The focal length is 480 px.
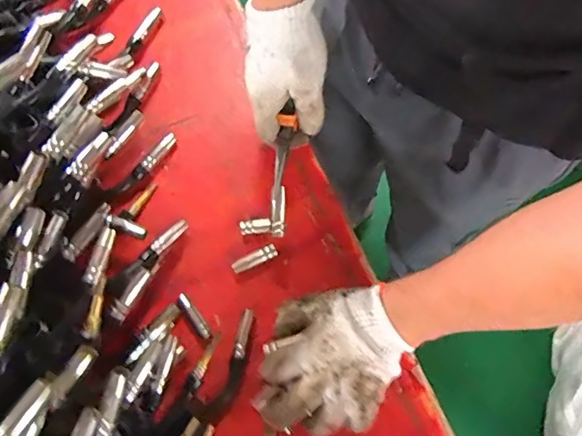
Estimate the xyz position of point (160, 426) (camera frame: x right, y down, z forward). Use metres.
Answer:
(-0.126, 0.202, 0.463)

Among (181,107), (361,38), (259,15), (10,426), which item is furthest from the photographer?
(181,107)

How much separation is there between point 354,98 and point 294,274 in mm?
250

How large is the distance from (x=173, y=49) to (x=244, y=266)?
30.0 cm

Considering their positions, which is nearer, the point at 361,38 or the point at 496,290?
the point at 496,290

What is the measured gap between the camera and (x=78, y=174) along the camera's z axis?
0.47 metres

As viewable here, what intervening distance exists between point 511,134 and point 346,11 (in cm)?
22.4

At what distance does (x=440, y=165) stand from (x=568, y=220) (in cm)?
26.8

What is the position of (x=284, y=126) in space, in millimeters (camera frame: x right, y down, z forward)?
(-7, -93, 490)

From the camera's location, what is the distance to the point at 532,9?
301 millimetres

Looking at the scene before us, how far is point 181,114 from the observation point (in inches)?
23.61

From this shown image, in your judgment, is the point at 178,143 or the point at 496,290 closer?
the point at 496,290

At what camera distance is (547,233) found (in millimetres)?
334

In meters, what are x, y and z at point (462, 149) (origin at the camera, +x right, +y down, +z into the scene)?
(0.180, -0.072, 0.511)

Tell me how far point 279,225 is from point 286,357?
5.20 inches

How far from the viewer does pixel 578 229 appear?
31.4 centimetres

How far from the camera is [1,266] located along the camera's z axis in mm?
391

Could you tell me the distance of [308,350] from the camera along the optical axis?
1.534ft

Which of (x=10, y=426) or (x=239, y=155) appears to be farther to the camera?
(x=239, y=155)

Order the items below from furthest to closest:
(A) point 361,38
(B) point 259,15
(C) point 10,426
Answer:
(A) point 361,38 > (B) point 259,15 > (C) point 10,426

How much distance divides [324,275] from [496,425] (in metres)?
0.94

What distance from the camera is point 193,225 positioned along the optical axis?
1.848 feet

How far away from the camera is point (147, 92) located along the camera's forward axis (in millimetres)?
596
